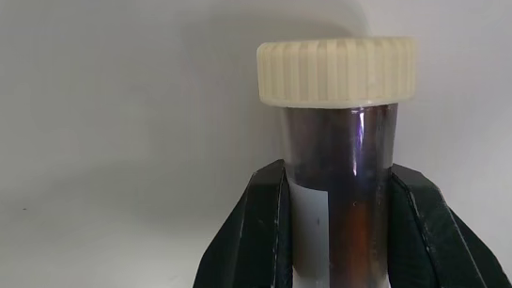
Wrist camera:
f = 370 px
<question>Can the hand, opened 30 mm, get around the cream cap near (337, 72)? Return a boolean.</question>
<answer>true</answer>
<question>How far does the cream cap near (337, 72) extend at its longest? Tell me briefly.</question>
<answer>Tip to tip, the cream cap near (337, 72) measures about 0.032 m.</answer>
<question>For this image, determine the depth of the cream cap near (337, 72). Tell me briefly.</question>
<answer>The range from the camera to the cream cap near (337, 72) is 0.068 m.</answer>
